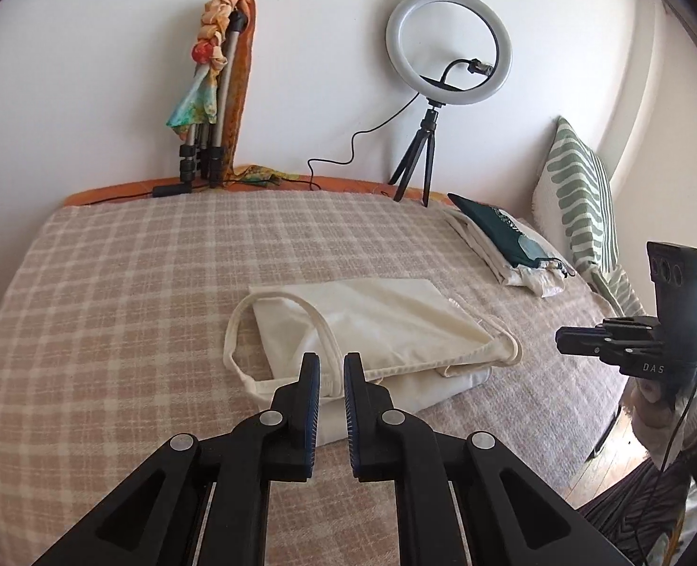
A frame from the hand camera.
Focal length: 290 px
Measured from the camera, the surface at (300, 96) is 0.44 m away.
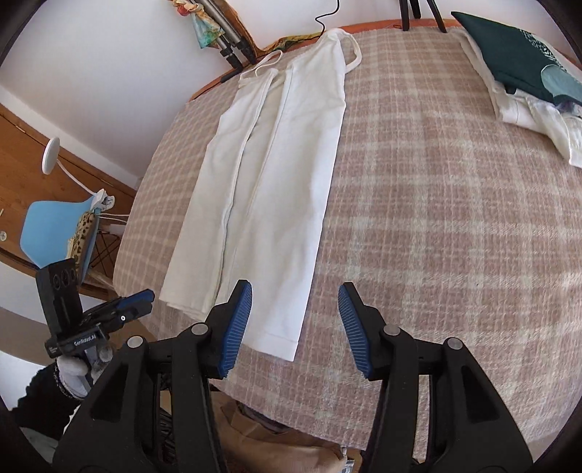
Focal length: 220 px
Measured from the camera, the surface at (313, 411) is 0.13 m away.
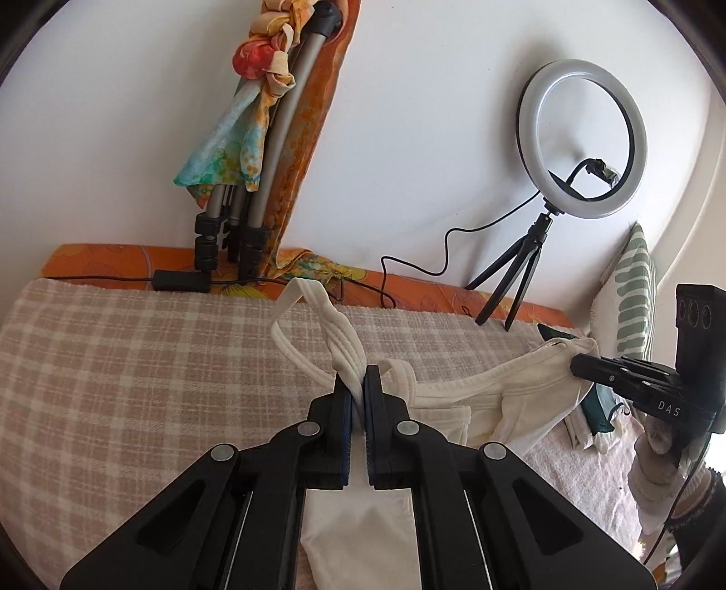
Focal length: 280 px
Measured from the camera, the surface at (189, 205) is 0.27 m away.
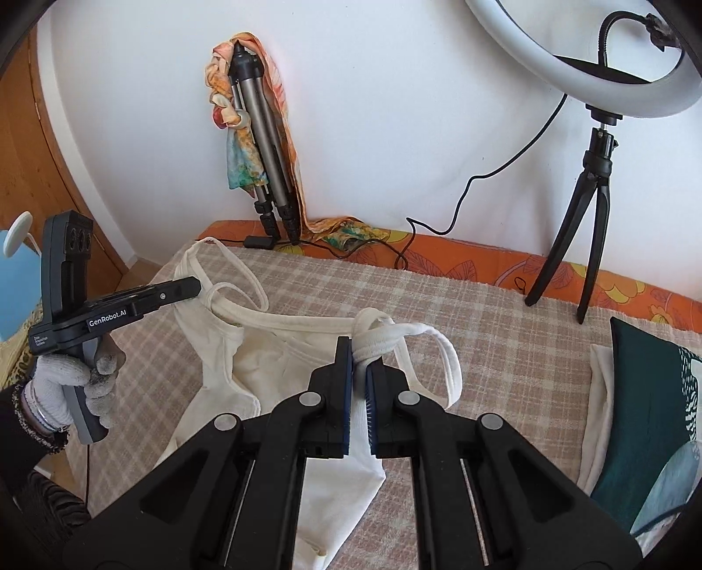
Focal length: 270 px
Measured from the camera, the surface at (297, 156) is 0.34 m away.
